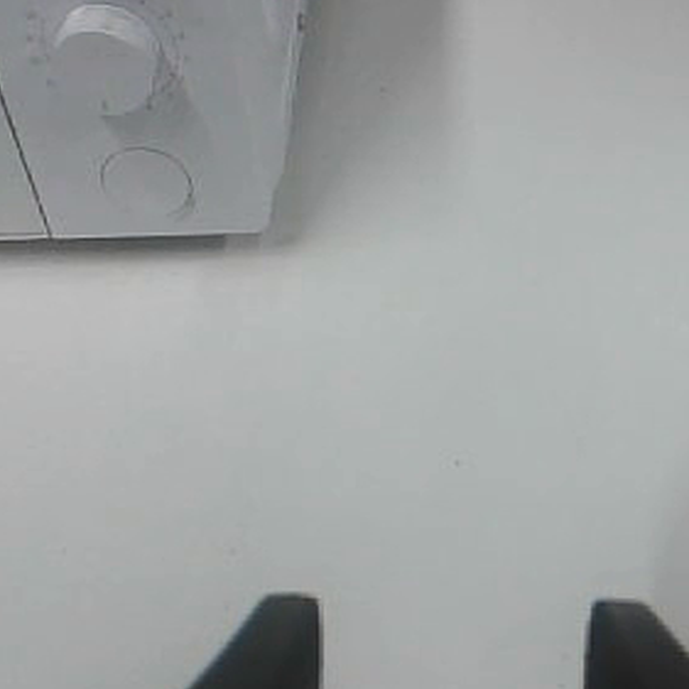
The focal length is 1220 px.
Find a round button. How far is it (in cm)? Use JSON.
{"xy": [145, 182], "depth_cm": 44.1}
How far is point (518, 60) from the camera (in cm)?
56.9
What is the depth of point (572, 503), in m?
0.397
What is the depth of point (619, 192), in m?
0.501
